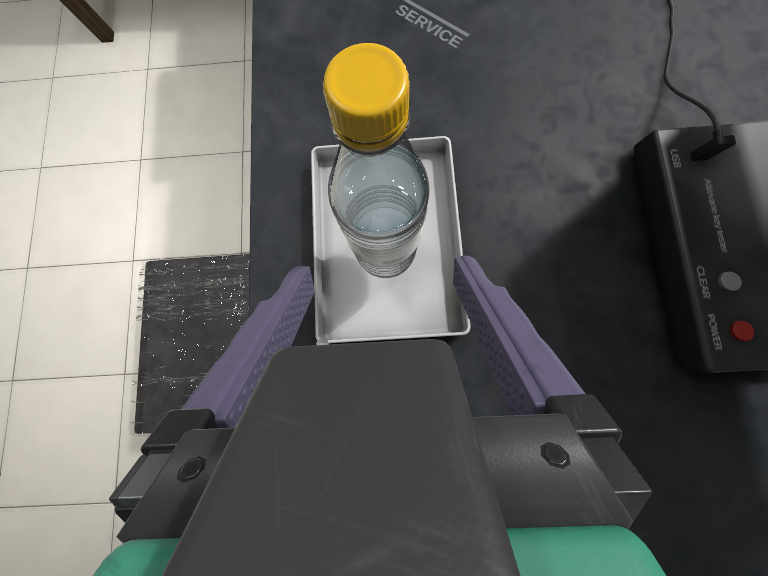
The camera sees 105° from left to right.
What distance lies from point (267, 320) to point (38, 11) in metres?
2.208

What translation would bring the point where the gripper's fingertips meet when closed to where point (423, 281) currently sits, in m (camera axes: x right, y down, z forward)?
(0.043, 0.001, 0.142)

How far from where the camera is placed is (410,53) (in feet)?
1.172

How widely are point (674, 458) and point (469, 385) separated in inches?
7.88

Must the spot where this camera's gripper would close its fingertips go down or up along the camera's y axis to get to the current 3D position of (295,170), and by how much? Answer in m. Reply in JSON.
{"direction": "up", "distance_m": 0.128}

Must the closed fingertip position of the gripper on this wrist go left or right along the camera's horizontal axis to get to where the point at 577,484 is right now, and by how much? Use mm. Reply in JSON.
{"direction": "right", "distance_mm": 33}

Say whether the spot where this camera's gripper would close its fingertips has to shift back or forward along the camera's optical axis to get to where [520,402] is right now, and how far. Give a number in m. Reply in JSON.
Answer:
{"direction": "back", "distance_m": 0.085}

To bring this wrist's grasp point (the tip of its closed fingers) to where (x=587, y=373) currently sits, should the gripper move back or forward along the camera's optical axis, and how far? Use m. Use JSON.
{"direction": "forward", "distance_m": 0.124}

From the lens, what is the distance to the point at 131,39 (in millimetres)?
1227

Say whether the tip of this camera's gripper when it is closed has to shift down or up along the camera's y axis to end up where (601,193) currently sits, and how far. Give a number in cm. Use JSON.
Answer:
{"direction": "up", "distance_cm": 9.5}

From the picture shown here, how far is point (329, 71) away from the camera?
0.340 ft

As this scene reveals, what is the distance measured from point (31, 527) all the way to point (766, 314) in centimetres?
179.8

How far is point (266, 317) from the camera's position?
11.9 centimetres

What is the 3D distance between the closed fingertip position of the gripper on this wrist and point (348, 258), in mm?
156

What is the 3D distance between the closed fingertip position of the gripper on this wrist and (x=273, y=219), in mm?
216

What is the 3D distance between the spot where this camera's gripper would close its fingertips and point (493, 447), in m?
0.121

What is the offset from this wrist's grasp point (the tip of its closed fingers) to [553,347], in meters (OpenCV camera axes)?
(0.173, 0.068, 0.130)

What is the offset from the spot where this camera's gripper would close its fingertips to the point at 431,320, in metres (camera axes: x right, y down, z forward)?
(0.050, 0.041, 0.136)

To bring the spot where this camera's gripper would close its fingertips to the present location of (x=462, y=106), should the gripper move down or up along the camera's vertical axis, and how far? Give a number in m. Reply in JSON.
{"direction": "up", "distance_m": 0.204}

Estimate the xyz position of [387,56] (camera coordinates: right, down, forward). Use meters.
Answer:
(0.001, -0.082, 0.104)
